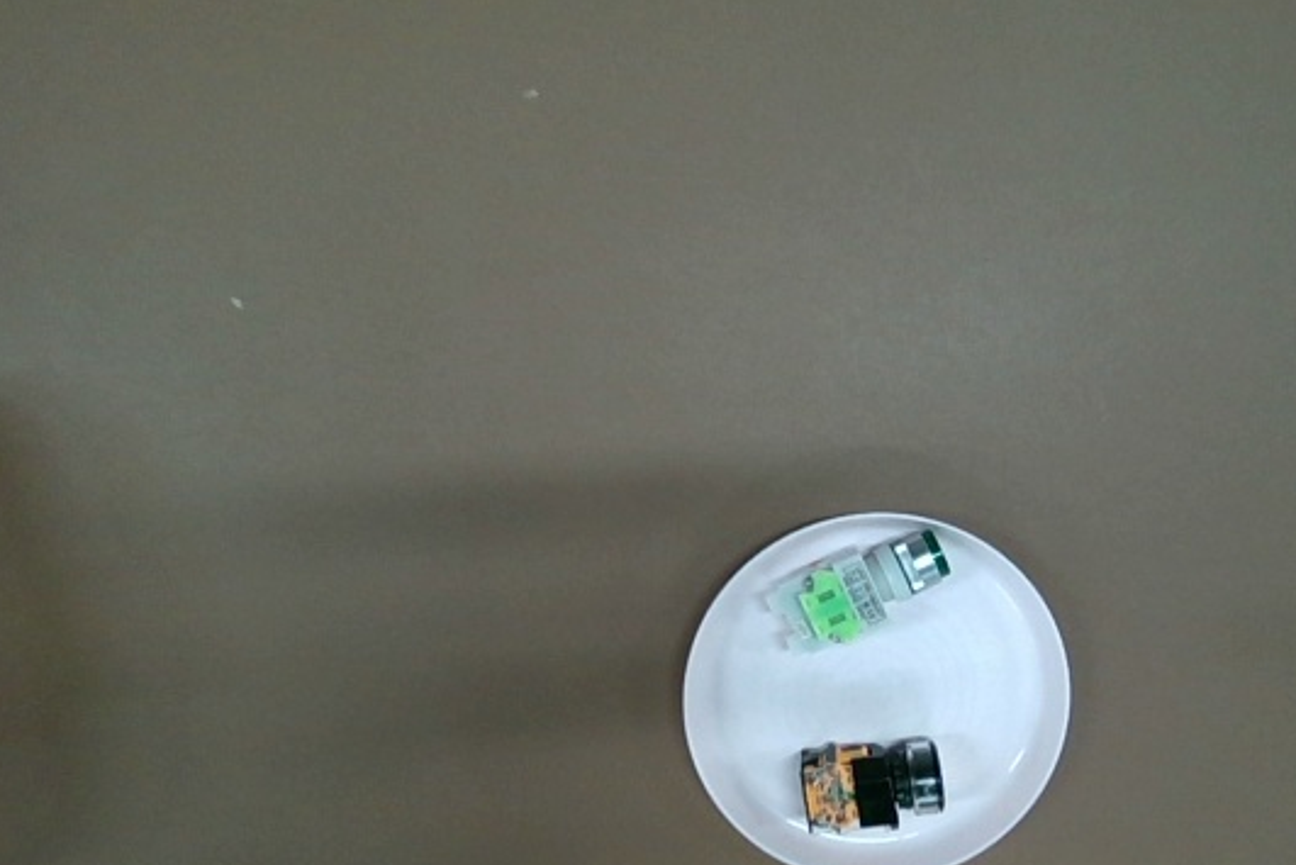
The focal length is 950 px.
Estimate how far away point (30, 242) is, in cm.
43.2
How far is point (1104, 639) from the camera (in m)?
0.462
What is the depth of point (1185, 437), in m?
0.444
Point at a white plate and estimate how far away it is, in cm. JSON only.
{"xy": [965, 673], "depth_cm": 46.0}
